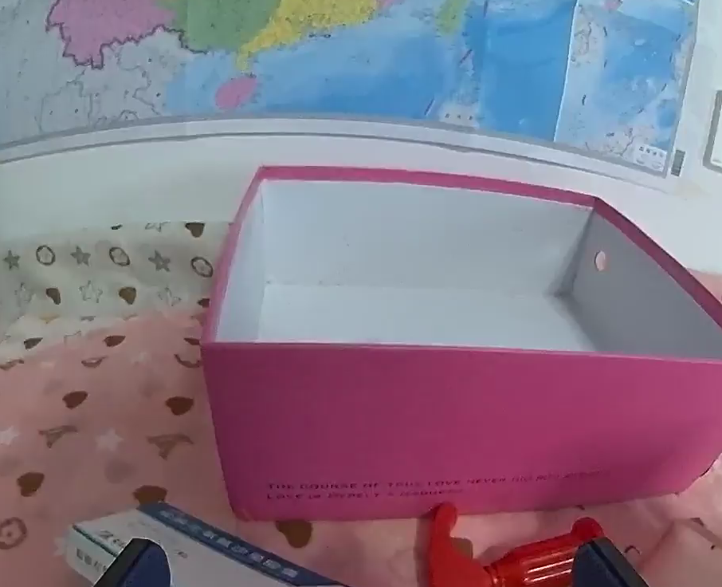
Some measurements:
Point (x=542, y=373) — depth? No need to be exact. Roughly 18 centimetres
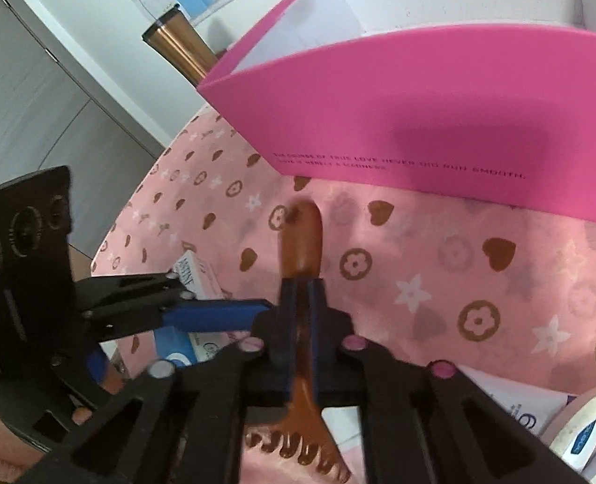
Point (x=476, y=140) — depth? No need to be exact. Roughly 10 centimetres
